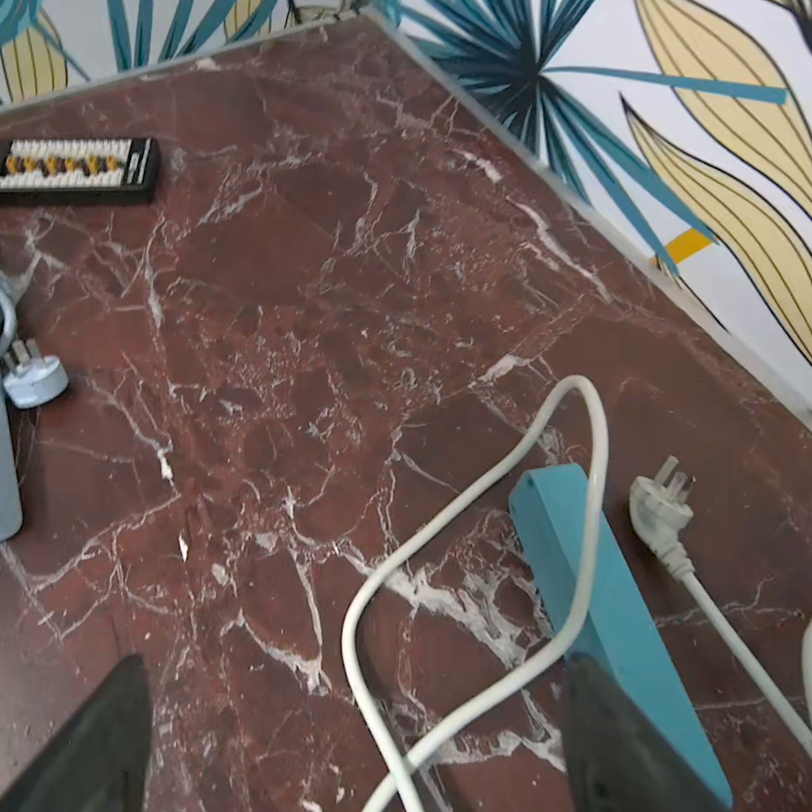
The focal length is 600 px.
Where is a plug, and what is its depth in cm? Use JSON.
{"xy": [38, 380], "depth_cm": 38.6}
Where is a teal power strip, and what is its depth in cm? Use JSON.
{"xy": [621, 637], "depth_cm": 29.0}
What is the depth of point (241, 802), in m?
0.29
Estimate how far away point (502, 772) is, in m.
0.30
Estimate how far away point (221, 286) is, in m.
0.47
